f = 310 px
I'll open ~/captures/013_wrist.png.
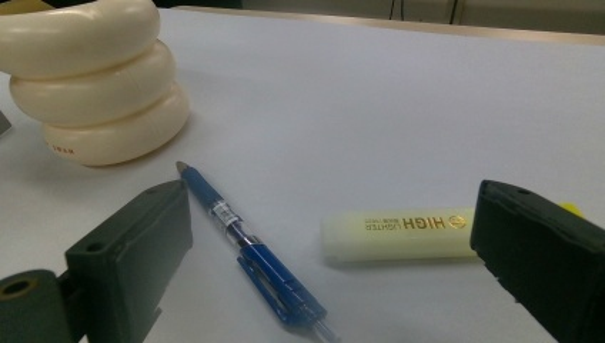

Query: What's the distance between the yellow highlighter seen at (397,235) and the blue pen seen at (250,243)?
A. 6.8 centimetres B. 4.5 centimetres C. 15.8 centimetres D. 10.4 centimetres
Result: A. 6.8 centimetres
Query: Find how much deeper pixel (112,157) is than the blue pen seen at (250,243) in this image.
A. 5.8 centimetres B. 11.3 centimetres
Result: A. 5.8 centimetres
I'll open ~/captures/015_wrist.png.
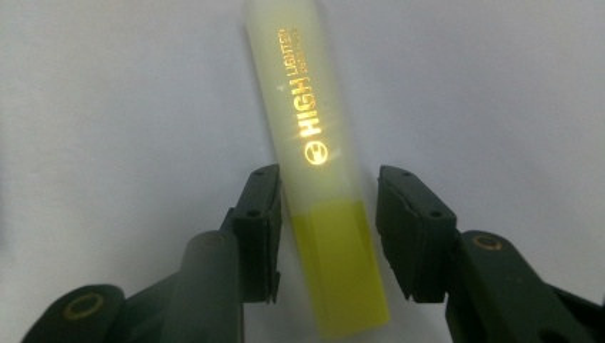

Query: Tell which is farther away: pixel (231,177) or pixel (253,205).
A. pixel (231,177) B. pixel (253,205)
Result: A. pixel (231,177)
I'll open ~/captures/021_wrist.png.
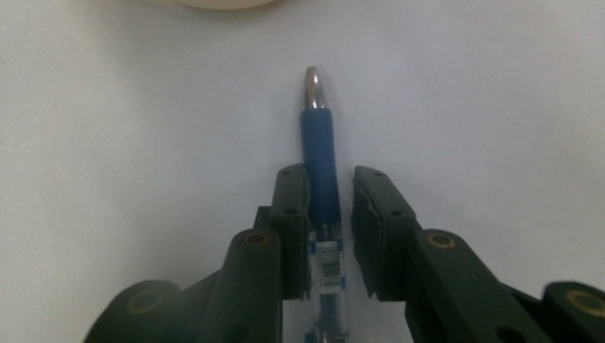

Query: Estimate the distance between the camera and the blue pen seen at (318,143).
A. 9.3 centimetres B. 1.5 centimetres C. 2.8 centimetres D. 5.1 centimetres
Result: A. 9.3 centimetres
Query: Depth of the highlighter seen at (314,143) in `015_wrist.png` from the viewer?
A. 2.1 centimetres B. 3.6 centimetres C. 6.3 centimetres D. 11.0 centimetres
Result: D. 11.0 centimetres
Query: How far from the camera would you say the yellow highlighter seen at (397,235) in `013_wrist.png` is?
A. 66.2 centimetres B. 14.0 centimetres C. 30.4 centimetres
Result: B. 14.0 centimetres
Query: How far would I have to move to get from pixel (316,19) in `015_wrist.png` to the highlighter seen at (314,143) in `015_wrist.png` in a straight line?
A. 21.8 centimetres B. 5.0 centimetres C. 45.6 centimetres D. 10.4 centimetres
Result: B. 5.0 centimetres
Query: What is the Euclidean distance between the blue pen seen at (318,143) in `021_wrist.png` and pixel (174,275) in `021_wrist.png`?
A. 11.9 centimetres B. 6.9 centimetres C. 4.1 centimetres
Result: B. 6.9 centimetres
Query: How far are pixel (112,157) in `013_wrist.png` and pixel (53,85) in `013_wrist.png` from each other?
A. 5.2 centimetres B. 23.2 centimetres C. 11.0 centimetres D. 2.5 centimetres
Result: A. 5.2 centimetres
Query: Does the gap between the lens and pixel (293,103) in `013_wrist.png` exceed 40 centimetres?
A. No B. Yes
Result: A. No
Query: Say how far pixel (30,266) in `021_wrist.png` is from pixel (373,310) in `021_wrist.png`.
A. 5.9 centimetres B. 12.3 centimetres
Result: B. 12.3 centimetres
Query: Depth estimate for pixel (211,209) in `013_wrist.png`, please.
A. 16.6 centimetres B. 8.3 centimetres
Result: A. 16.6 centimetres
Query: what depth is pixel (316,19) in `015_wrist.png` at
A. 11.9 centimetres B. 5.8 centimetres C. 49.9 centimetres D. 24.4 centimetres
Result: A. 11.9 centimetres
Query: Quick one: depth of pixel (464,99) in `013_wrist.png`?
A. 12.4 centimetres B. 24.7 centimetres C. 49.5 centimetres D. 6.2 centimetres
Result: B. 24.7 centimetres
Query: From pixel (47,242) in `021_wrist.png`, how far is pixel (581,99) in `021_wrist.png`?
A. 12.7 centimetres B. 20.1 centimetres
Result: B. 20.1 centimetres
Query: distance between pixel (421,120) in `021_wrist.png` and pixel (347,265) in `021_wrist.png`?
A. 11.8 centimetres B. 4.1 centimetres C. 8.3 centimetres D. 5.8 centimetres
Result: D. 5.8 centimetres
